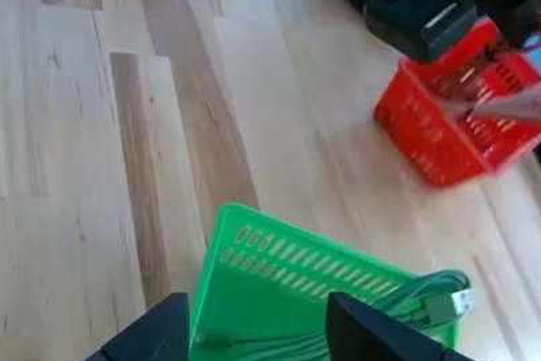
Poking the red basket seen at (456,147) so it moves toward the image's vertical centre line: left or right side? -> right
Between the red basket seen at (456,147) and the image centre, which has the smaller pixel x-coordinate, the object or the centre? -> the centre
